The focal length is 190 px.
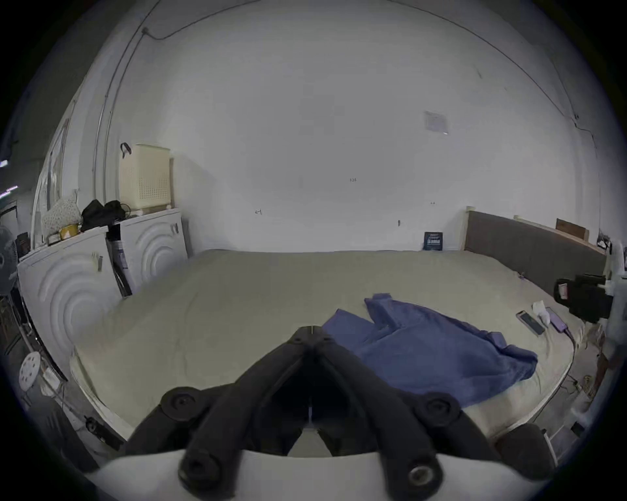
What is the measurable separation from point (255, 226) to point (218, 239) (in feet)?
1.067

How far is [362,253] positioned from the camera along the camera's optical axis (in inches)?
45.22

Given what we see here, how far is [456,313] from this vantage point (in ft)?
1.565

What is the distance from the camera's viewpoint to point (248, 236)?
1270 millimetres

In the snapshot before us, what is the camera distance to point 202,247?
1.307 metres

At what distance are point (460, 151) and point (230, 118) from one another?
5.759 feet

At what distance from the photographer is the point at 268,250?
1293 millimetres

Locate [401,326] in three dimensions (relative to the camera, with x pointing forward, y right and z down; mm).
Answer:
(442, 238, 203)

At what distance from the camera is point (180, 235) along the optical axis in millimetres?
1118

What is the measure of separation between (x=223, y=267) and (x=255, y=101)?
1.141 m

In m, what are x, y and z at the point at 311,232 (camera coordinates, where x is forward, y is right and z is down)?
(1.246, -0.019, -0.126)

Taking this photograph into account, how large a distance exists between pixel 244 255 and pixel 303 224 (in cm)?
44.3

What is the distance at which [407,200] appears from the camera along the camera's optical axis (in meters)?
1.158

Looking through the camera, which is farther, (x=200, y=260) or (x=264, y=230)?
(x=264, y=230)

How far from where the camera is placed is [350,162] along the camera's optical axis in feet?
3.619

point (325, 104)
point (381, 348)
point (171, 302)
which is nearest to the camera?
point (381, 348)

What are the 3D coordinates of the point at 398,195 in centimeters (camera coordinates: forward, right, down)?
(115.3, 58.2, -38.2)

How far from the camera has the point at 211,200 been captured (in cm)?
120.3

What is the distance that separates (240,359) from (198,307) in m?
0.306

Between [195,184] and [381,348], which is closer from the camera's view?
[381,348]

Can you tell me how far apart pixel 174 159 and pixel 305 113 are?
109.0 centimetres

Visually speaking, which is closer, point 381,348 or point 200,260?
point 381,348

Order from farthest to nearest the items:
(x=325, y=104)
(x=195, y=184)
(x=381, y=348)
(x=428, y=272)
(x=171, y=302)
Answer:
(x=195, y=184)
(x=325, y=104)
(x=428, y=272)
(x=171, y=302)
(x=381, y=348)
